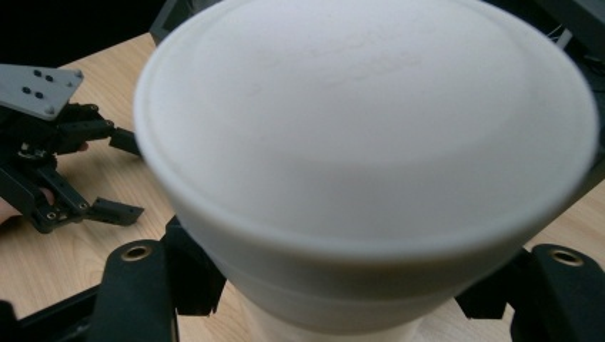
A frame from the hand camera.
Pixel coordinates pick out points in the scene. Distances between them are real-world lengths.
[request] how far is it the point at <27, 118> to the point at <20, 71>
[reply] 34 mm
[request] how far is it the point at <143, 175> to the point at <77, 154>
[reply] 87 mm
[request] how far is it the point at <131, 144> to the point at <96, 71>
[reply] 227 mm
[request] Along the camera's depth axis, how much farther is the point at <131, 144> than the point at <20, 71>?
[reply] 89 mm
